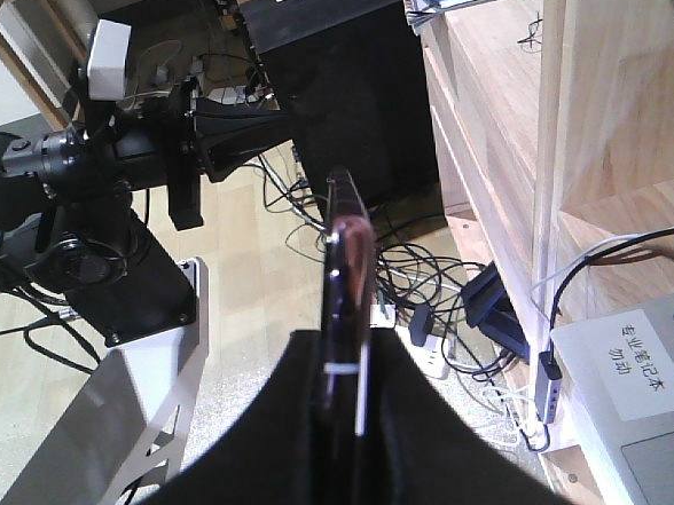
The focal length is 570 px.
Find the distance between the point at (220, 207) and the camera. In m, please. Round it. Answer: 1.8 m
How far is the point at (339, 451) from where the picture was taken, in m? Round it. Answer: 0.1 m
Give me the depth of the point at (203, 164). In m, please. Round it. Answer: 0.4 m
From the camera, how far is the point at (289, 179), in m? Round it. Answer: 1.8 m
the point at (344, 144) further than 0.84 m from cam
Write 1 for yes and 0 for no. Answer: 1
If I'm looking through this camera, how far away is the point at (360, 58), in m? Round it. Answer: 1.3 m
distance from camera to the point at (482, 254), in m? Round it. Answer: 1.3 m
